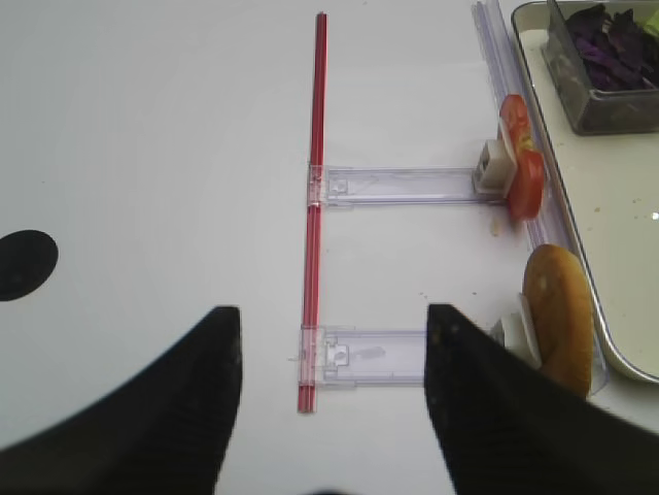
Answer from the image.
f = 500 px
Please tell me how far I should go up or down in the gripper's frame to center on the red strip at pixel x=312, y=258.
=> Down 3.6 inches
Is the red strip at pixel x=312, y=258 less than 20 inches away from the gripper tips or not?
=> Yes
